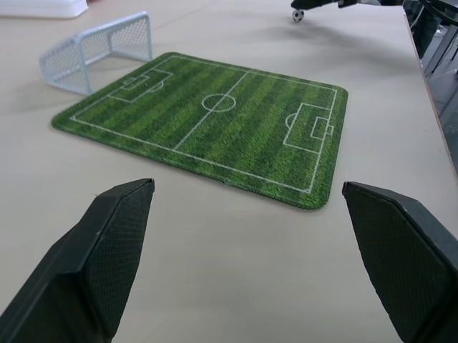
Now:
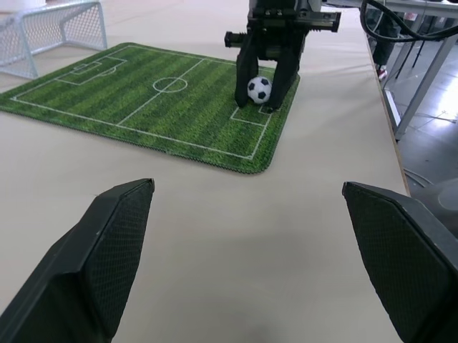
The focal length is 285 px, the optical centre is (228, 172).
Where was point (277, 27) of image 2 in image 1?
moved
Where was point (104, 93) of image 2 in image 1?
[156, 113]
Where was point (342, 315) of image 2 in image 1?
out of view
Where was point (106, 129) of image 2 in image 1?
[164, 155]
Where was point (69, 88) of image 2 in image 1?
[122, 106]
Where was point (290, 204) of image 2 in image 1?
[353, 247]
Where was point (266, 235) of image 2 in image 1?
[333, 281]
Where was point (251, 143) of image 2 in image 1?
[307, 174]
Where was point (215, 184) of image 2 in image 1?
[276, 220]
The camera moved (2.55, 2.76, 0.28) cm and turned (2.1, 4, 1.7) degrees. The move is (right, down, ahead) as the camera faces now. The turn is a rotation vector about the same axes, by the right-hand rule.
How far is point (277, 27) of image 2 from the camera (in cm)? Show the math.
In image 1: it moved, so can't triangulate
Estimated depth ≈ 23.6 cm
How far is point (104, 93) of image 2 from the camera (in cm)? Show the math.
In image 1: (156, 113)
Lens distortion: small
With the camera's turn undone = (156, 113) rotated by (-2.1, -4, -1.7) degrees = (133, 125)
Shift in y = 125 - 93 = 32 px
Pixels from centre = 125 - 172 = -47 px
Depth = (focal length * move down - pixels from centre * move ahead) / shift = (285 * 2.76 - (-47) * 0.28) / 32 = (786.6 - (-13.16)) / 32 = 799.76 / 32 = 25.0 cm
